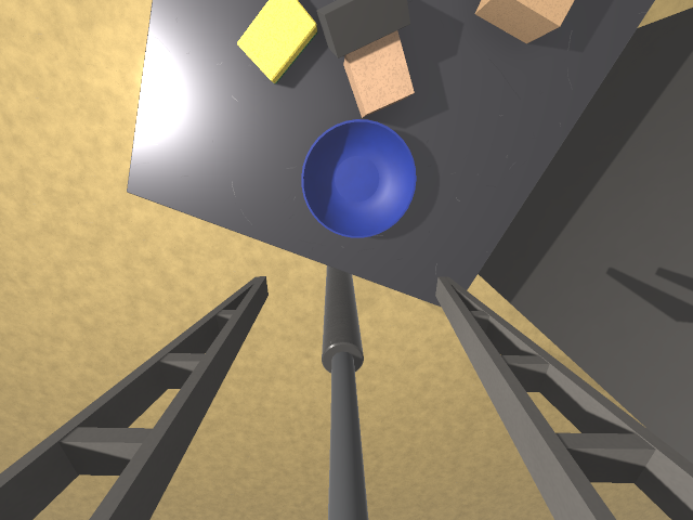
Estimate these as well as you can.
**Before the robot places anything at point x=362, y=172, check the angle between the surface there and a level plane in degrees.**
Roughly 0°.

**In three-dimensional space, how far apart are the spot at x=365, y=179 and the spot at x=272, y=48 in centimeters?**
Roughly 21.9 cm.

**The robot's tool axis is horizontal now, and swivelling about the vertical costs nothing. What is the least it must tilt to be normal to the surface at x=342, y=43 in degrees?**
Roughly 67°.

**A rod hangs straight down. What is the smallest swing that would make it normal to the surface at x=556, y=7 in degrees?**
Roughly 0°.

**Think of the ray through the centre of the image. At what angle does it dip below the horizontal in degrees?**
Roughly 67°.

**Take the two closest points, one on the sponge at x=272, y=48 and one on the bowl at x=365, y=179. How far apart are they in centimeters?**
Roughly 9.8 cm.

